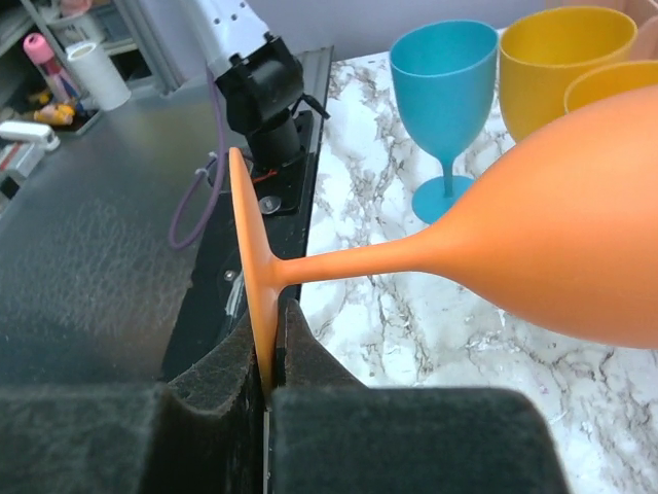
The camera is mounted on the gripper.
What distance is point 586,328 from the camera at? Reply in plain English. Close to 5.0 in.
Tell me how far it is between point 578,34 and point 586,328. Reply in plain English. About 12.2 in.
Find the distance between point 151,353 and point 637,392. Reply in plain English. About 15.6 in apart.
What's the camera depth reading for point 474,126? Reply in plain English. Around 14.5 in.
